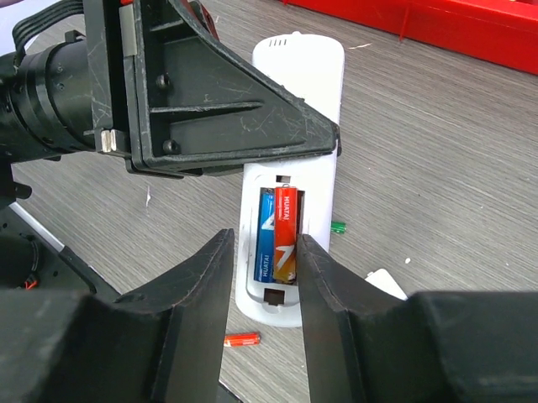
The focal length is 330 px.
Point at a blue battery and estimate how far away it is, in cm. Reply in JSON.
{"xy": [266, 243], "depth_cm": 15.2}
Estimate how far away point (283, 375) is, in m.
0.294
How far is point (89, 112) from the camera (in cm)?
15.9
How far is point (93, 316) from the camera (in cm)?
4.0
